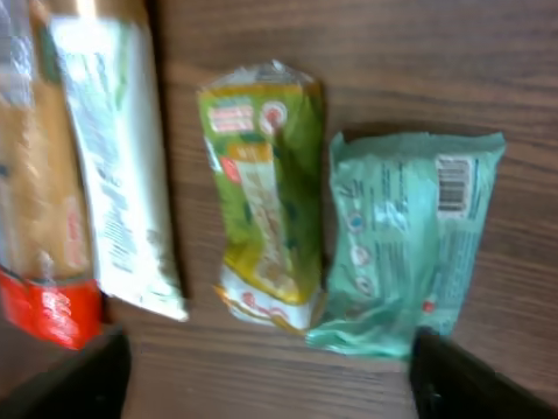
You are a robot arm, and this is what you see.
What's the approach distance from the fingertips to the pale green packet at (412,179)?
About 9.6 cm.
Follow the gripper's pointing line: does it get within 3 cm of the pale green packet? Write 1 for yes and 0 for no.
0
